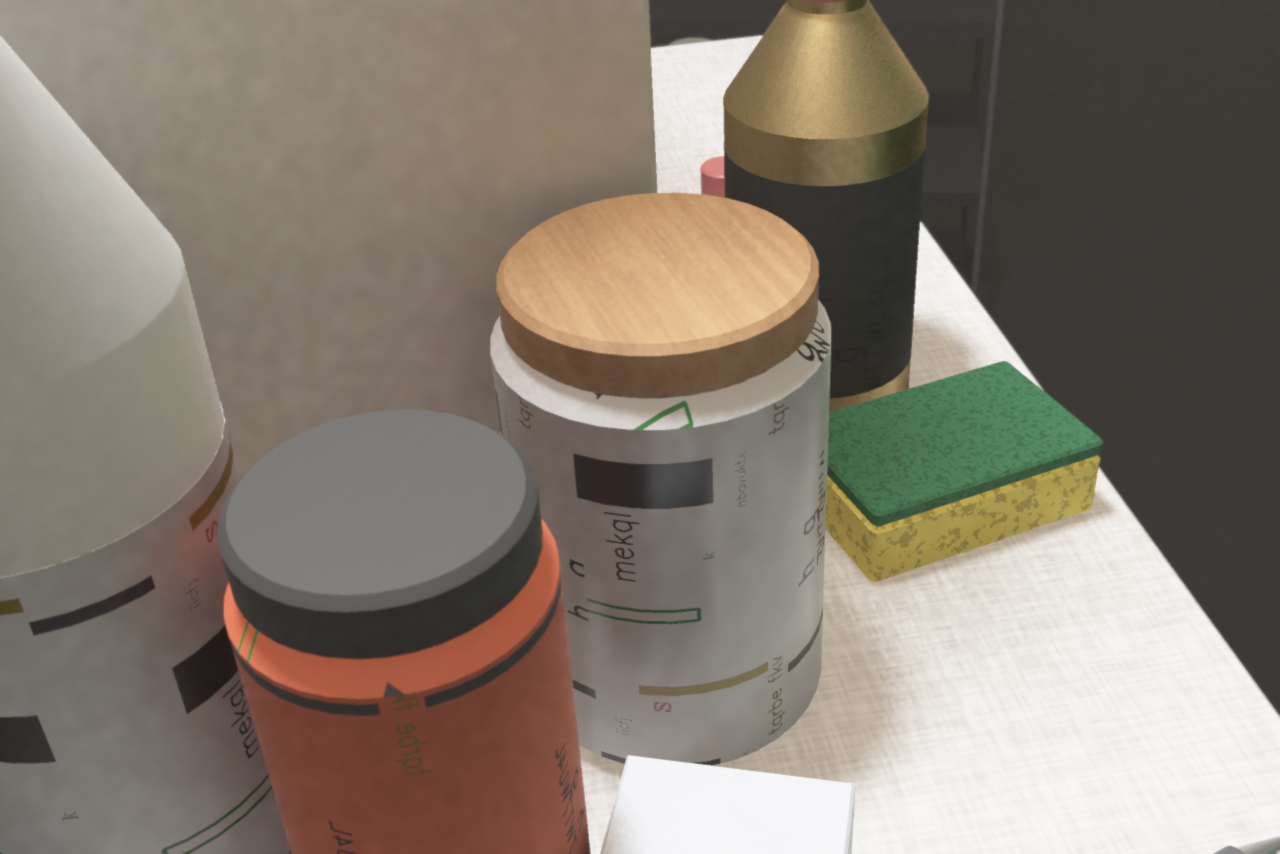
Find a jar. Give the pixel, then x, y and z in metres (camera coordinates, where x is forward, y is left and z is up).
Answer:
(405, 640), at (0.252, 0.040, -0.037)

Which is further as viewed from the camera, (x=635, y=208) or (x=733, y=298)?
(x=635, y=208)

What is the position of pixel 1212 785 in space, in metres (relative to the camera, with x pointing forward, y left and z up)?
(0.398, -0.155, -0.097)

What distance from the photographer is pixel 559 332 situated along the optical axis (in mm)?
337

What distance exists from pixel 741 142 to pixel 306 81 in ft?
0.598

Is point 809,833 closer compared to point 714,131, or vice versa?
point 809,833

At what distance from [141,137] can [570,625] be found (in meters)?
0.160

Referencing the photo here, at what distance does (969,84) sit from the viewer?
2708 mm

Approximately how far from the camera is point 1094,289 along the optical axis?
209.2cm

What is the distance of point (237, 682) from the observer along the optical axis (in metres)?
0.307

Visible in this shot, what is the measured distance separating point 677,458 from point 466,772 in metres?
0.100

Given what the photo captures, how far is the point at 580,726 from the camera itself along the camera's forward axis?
408mm

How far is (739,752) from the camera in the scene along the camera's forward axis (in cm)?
40.5

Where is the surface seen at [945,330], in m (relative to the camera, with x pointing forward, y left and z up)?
(0.593, -0.123, 0.039)

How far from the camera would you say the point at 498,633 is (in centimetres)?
26.3

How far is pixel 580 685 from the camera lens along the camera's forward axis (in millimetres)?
397

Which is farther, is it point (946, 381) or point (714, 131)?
point (714, 131)

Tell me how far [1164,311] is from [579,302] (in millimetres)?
1847
